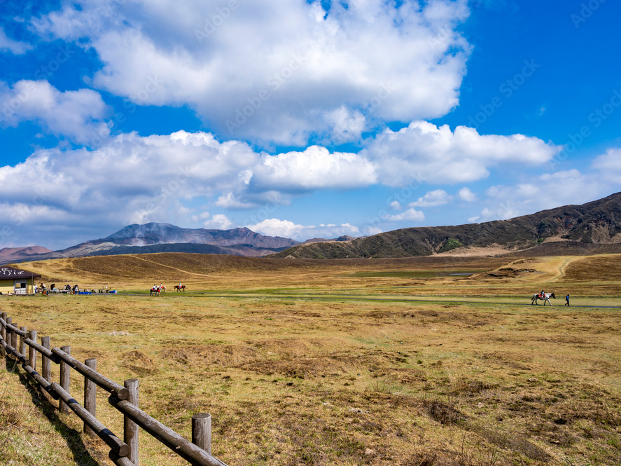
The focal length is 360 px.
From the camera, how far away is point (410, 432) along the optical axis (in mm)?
8573

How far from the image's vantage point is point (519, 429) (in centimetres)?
893

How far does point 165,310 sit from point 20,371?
21.3 meters

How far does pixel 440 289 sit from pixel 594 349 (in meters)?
37.4

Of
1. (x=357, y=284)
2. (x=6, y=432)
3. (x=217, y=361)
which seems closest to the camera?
(x=6, y=432)

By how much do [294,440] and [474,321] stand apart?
22.2 meters

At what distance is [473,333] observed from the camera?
73.3 ft

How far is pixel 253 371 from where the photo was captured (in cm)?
1366

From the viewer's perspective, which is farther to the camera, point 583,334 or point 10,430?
point 583,334

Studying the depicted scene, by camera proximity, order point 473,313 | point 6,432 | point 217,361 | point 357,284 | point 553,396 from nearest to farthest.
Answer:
point 6,432
point 553,396
point 217,361
point 473,313
point 357,284

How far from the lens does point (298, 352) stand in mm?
16751

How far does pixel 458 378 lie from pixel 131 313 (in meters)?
24.6

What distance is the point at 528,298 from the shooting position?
42.8 metres

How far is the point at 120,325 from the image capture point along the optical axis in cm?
2179

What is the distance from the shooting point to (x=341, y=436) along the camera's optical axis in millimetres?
8141

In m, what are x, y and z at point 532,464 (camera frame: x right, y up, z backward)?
(4.52, -4.72, -7.37)

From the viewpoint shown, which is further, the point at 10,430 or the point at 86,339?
the point at 86,339

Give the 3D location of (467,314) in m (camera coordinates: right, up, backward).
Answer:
(12.38, -6.52, -28.53)

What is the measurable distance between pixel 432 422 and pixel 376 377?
397 centimetres

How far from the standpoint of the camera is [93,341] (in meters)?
16.3

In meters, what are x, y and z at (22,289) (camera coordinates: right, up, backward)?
(-37.35, -7.44, -46.27)

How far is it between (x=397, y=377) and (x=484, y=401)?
312cm

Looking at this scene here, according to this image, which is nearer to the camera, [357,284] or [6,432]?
[6,432]
